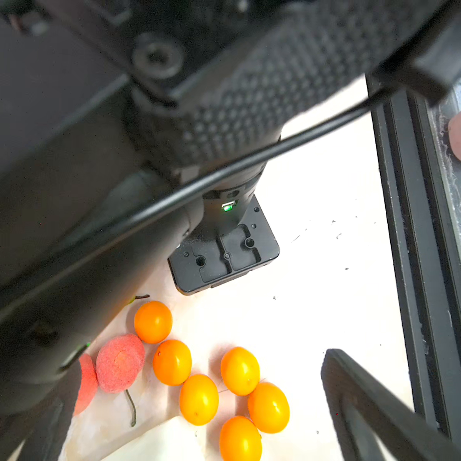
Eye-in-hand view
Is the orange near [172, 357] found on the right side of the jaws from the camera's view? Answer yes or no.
no
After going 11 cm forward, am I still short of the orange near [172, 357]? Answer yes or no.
no
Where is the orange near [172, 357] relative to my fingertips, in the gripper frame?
left: 1.9 cm, down: 10.1 cm and forward: 7.9 cm
